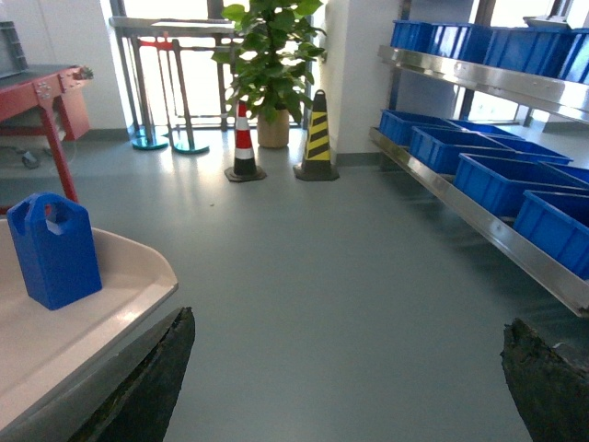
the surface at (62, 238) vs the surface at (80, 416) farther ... The surface at (62, 238)
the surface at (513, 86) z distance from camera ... 1347 mm
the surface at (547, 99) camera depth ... 1207 mm
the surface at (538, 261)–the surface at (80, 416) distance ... 1575 mm
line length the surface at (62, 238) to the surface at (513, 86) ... 1534 mm
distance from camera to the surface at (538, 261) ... 1344 mm
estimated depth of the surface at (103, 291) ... 333 mm
